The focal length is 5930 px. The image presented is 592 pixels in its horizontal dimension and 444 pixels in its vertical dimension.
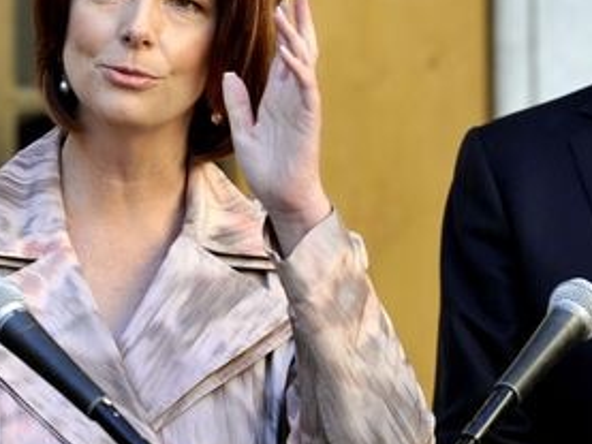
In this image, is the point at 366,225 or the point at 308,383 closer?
the point at 308,383

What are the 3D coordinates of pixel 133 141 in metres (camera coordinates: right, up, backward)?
(-0.19, 0.10, -7.11)

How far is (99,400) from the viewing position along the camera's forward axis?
5.67 m

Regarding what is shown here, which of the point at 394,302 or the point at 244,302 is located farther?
the point at 394,302

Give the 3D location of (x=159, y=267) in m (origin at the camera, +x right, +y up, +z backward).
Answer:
(-0.16, -0.05, -7.04)

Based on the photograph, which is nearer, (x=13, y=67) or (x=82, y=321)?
(x=82, y=321)

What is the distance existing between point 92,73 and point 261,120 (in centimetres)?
51

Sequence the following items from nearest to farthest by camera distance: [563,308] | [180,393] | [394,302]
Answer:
1. [563,308]
2. [180,393]
3. [394,302]

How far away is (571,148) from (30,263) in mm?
1021

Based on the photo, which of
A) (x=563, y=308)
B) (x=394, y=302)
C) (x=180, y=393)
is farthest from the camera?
(x=394, y=302)

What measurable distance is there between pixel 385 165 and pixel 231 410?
188 inches

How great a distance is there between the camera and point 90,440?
6789mm

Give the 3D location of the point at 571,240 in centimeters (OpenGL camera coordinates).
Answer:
(35, -2, -761)

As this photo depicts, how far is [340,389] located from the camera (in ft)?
21.5

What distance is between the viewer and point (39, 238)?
23.1 feet

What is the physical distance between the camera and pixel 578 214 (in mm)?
7645

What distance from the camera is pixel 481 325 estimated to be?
7.61 meters

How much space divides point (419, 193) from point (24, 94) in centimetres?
81

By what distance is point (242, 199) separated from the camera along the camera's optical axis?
7241 millimetres

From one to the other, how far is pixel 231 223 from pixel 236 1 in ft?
1.02

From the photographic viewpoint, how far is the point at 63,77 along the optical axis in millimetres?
7262

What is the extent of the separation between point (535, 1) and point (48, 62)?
453 centimetres

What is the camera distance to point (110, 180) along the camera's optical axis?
23.6 feet
